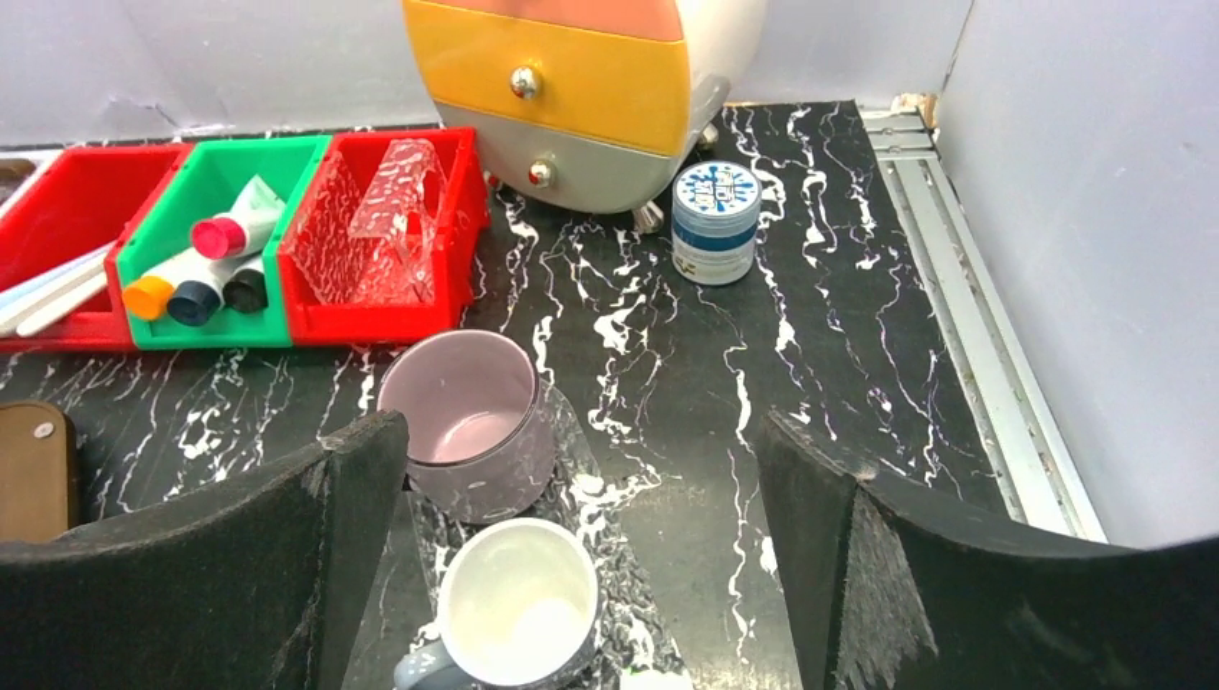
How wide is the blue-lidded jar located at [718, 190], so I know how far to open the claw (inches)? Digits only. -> 2.3
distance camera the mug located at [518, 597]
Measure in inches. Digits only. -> 10.9
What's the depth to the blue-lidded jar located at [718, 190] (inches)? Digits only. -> 17.6
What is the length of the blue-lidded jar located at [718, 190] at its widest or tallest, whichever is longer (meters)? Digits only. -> 0.091
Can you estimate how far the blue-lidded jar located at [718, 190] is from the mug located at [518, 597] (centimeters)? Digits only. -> 30.5
